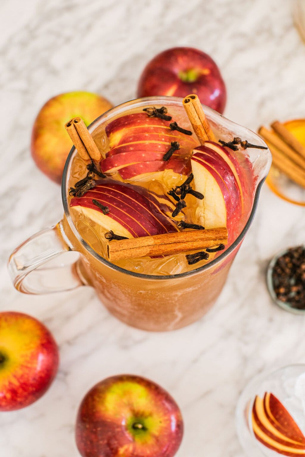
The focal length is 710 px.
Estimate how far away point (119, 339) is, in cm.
58.5
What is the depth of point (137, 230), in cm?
43.8
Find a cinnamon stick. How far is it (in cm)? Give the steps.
Position in the image: (166, 243)
Edge pixels: (107, 252), (227, 235)
Size in pixels = √((227 − 107)² + (252 − 235)²) = 121 px
True size ≈ 7.3 cm
Distance = focal length × true size / size in pixels = 710 × 7.3 / 121 = 42.8 cm
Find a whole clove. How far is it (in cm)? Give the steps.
Position in the image: (158, 113)
Edge pixels: (143, 109), (171, 116)
Size in pixels = √((171 − 143)² + (116 − 109)²) = 29 px
True size ≈ 1.9 cm
Distance = focal length × true size / size in pixels = 710 × 1.9 / 29 = 46.5 cm
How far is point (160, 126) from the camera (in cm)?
46.1
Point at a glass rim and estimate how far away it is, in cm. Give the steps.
Position in the image: (141, 274)
Edge pixels: (66, 157), (235, 247)
Size in pixels = √((235 − 66)² + (247 − 157)²) = 191 px
True size ≈ 11.6 cm
Distance = focal length × true size / size in pixels = 710 × 11.6 / 191 = 43.1 cm
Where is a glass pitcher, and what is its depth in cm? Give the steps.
Position in the image: (125, 283)
Edge pixels: (24, 292), (270, 164)
Size in pixels = √((270 − 24)² + (292 − 164)²) = 277 px
True size ≈ 18.4 cm
Distance = focal length × true size / size in pixels = 710 × 18.4 / 277 = 47.2 cm
